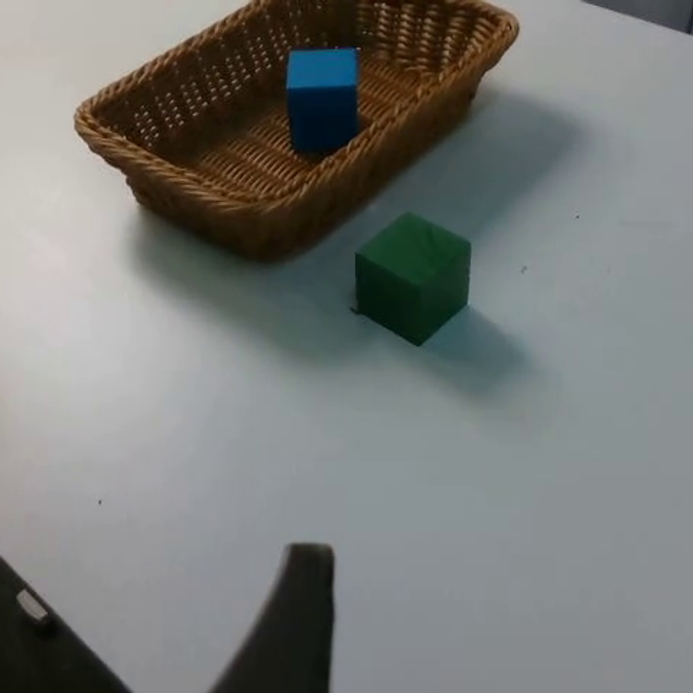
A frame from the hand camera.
The blue cube at 322,78 is roughly two inches across.
Measured along its longest side, the blue cube at 322,78 is about three inches.
A string stretched from the green cube at 412,267 to the basket at 194,126 would measure ten inches.
Measured from the camera, the farther of the green cube at 412,267 and the basket is the basket.
